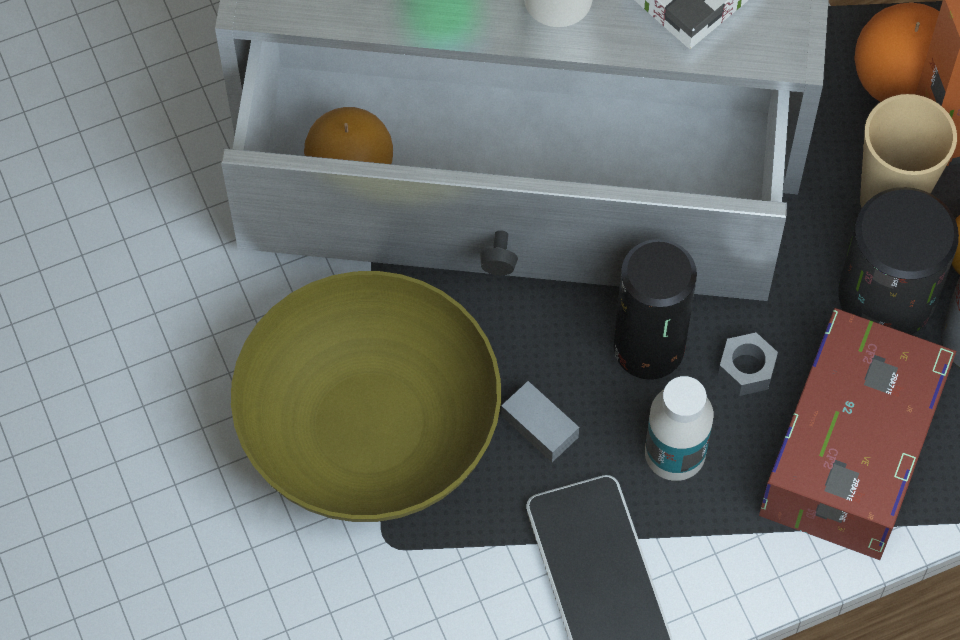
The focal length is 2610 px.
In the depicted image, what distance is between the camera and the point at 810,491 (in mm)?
1830

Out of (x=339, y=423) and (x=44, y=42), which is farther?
(x=44, y=42)

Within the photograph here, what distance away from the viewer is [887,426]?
1851 mm

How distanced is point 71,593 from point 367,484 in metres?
0.226

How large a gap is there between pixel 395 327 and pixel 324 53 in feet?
0.757

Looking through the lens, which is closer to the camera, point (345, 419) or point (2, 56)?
point (345, 419)

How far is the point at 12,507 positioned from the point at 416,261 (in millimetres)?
348

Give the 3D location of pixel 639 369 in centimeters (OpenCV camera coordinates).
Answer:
(11.7, 3.6, 192.2)

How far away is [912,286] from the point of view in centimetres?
186.7

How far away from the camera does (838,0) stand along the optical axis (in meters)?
3.008

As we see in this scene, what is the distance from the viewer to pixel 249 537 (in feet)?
6.198

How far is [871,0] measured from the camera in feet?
9.867

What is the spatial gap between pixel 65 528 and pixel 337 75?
415 mm

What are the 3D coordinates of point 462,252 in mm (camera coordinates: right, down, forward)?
(-13, -50, 1934)

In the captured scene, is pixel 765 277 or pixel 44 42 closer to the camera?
pixel 765 277

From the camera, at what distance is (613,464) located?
1.911 m

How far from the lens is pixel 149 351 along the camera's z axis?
76.85 inches

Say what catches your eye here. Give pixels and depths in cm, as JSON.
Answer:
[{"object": "bottle", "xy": [679, 429], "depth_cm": 183.2}, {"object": "nut", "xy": [751, 348], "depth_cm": 193.7}]
